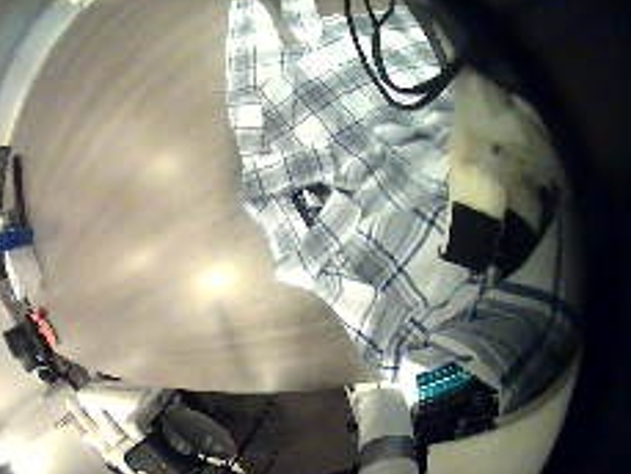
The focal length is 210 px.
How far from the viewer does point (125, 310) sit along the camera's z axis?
0.868ft

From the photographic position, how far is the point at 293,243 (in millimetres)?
213

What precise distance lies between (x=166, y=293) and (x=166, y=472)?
137.6 centimetres

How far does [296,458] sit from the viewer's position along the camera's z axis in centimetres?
115.9

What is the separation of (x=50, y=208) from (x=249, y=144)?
58.7 centimetres

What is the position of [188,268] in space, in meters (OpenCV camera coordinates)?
(-0.175, 0.039, 0.251)

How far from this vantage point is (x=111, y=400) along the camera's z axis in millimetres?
691

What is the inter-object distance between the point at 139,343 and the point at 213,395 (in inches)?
52.05

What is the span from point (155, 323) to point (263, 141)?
34.2 cm

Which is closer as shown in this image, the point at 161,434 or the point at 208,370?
the point at 208,370

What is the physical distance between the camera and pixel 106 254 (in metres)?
0.254

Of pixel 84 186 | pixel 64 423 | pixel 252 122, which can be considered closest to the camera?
pixel 252 122

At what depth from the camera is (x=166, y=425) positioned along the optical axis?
67.1 cm

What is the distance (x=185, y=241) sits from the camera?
248 mm

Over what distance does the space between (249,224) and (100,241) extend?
31.9 centimetres

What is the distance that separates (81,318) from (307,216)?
647mm

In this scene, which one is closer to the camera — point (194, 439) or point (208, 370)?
point (208, 370)

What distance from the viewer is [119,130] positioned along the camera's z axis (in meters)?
0.233

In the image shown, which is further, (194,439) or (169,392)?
(169,392)

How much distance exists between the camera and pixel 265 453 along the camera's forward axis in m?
1.163

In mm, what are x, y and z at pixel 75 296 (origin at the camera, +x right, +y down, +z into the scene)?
(-604, 119, 271)

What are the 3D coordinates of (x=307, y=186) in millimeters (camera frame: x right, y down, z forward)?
(-6, -51, 216)

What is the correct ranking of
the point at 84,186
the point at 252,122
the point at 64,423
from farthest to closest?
the point at 64,423 → the point at 84,186 → the point at 252,122
